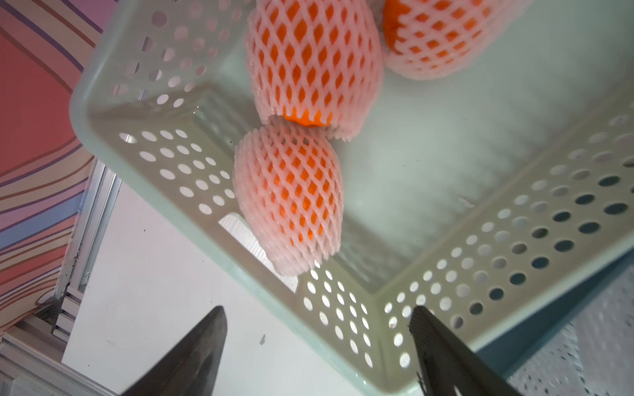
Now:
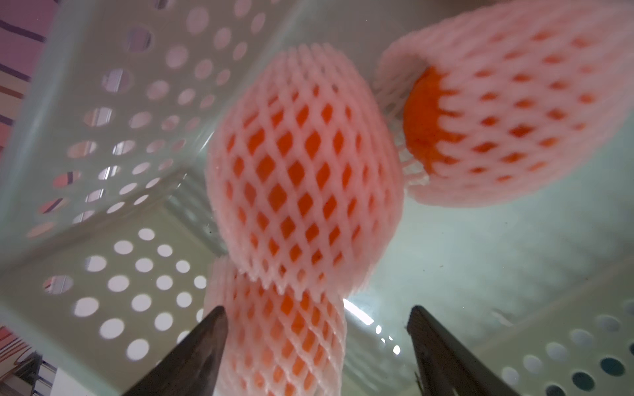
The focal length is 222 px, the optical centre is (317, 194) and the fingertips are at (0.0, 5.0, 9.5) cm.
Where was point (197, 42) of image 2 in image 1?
out of view
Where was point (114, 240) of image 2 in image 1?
[160, 128]
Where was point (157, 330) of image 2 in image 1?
[198, 187]
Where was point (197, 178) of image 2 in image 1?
[221, 94]
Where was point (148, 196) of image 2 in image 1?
[183, 101]
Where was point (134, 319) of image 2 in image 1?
[181, 176]
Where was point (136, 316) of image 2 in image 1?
[183, 175]
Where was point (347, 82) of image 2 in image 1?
out of view
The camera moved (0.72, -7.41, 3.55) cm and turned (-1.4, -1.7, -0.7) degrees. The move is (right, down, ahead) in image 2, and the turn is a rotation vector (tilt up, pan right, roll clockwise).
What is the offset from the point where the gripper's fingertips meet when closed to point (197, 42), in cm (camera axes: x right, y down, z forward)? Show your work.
Same point in image 1: out of view, so can't triangulate
Depth ~ 8.4 cm
Right of the camera ~ -4.6 cm
Down from the camera ~ -5.4 cm
From the fingertips = (right, down, depth) - fingertips = (-4.6, -5.4, 8.4) - (0.0, 5.0, 9.5) = (-4.6, -10.4, -1.1) cm
Between the fingers? no
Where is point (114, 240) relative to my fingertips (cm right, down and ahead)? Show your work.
Same point in image 1: (160, 128)
Lens distortion: small
Corrected for the turn = (160, 128) rotated by (1.4, 1.7, 0.7) degrees = (169, 122)
Disparity in y = 122 - 240 = -118 px
Pixels from centre = 122 - 194 = -72 px
Depth = (focal length * move down - pixels from centre * move ahead) / disparity = (222 * (-7.41) - (-72) * 3.55) / (-118) = (-1645.02 - (-255.6)) / (-118) = -1389.42 / (-118) = 11.8 cm
Right of the camera ~ -10.9 cm
Down from the camera ~ 2.3 cm
From the fingertips = (right, down, depth) - fingertips = (-10.9, 2.3, 11.8) - (0.0, 5.0, 9.5) = (-10.9, -2.7, 2.3) cm
Between the fingers? no
